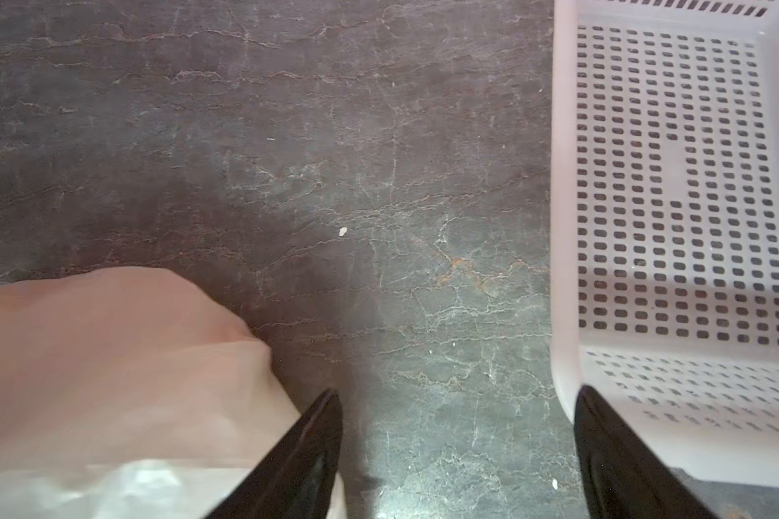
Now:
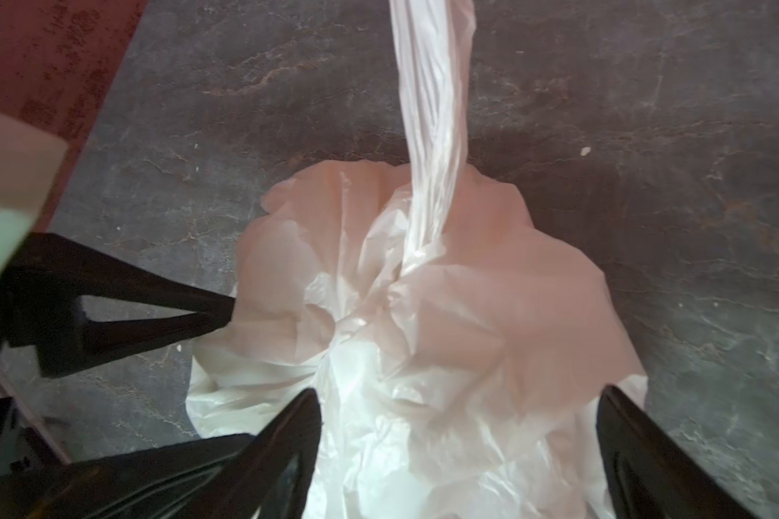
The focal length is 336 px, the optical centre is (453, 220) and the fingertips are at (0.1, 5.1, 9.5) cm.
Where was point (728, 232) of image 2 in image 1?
[456, 283]
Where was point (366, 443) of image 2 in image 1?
out of view
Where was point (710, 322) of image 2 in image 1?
[452, 360]
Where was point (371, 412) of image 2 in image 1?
out of view
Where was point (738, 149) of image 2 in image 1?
[455, 216]
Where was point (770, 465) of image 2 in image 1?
[501, 458]
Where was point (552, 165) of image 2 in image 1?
[314, 248]
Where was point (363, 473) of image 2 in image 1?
out of view
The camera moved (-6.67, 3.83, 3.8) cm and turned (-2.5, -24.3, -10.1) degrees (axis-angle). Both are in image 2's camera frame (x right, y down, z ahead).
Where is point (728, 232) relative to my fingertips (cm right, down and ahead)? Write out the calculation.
In image 1: (456, 283)
Lens distortion: small
Without the rotation = (456, 283) rotated by (2.5, 24.3, 10.1) degrees = (595, 286)
Parallax in x = 595 - 728 = -133 px
Pixels from centre = 595 - 453 = 142 px
Depth = (focal length * move right - pixels from centre * move ahead) / parallax = (336 * (-6.67) - 142 * 3.8) / (-133) = (-2241.12 - 539.6) / (-133) = -2780.72 / (-133) = 20.9 cm
Right of the camera = (x - centre x) * depth / focal length = (728 - 453) * 20.9 / 336 = 17.1 cm
Down from the camera = (y - centre y) * depth / focal length = (232 - 220) * 20.9 / 336 = 0.7 cm
Offset = (right, down, depth) - fingertips = (17.1, 0.7, 20.9) - (0.1, 5.1, 9.5) = (17.0, -4.4, 11.4) cm
Between the fingers? no
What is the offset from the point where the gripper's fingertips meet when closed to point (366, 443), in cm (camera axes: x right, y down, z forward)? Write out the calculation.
In image 1: out of view, so can't triangulate
Estimated depth: about 12.7 cm
Right of the camera: about -3.3 cm
Down from the camera: about 7.9 cm
Offset = (right, down, depth) - fingertips = (-3.3, 7.9, 12.7) - (0.1, 5.1, 9.5) = (-3.4, 2.8, 3.2) cm
Between the fingers? no
